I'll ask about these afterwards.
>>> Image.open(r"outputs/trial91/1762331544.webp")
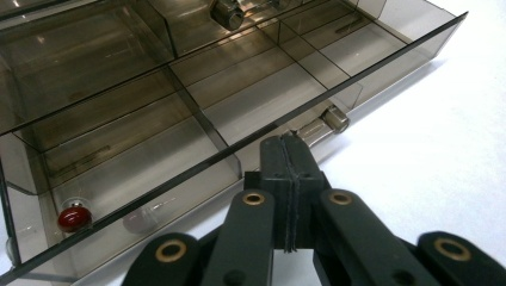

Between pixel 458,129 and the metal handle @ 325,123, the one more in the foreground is the metal handle @ 325,123.
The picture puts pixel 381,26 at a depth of 18.4 cm.
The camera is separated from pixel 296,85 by 15.3 cm.
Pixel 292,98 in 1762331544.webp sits 14.7 cm from the camera.
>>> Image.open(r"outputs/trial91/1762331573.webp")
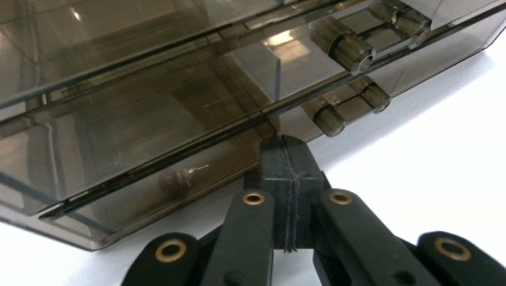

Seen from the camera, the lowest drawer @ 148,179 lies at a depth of 8.3 cm.
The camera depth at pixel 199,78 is 6.4 cm.
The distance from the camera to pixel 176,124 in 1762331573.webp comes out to 7.2 cm.
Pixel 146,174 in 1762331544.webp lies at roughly 12.1 cm from the camera.
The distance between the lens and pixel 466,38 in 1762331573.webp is 13.0 cm.
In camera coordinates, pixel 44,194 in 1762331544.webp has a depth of 11.1 cm.
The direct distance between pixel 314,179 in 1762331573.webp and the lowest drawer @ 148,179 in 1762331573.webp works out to 5.3 cm.
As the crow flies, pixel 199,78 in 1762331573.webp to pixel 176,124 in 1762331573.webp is 1.6 cm.
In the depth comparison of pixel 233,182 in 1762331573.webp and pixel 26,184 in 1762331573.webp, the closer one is pixel 26,184 in 1762331573.webp.
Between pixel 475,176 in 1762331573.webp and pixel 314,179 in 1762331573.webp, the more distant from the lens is pixel 475,176 in 1762331573.webp.
